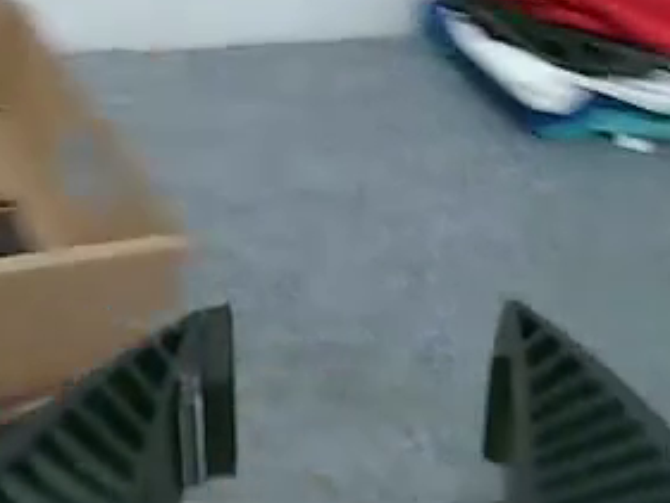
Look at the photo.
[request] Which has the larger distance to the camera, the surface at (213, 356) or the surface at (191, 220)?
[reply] The surface at (191, 220)
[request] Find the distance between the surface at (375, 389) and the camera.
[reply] Approx. 0.469 metres
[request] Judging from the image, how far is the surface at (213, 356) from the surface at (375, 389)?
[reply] Approx. 0.360 metres
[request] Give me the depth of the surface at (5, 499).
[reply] Approx. 0.098 metres
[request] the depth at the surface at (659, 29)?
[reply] Approx. 0.735 metres
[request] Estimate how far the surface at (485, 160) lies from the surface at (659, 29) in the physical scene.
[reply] Approx. 0.177 metres
